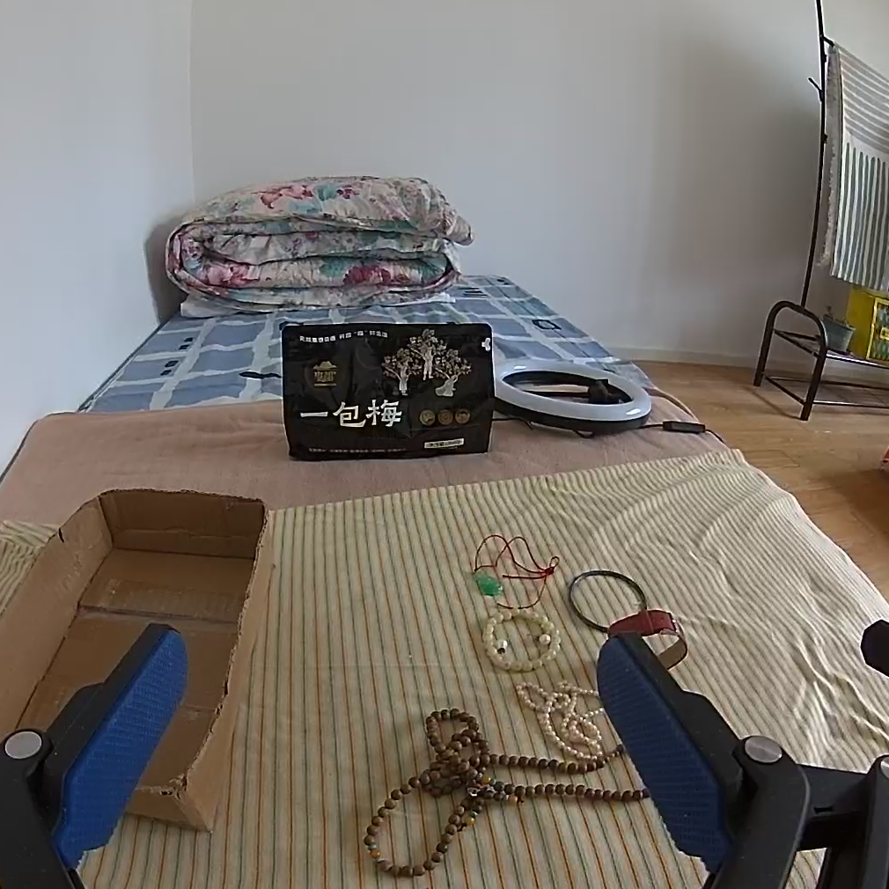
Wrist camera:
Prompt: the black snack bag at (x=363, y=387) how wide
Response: ~14.8 centimetres

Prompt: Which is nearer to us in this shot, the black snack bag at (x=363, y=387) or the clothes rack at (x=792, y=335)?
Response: The black snack bag

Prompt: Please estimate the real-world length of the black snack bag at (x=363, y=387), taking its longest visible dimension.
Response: ~23.3 centimetres

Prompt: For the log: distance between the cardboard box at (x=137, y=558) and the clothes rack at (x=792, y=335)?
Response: ~228.2 centimetres

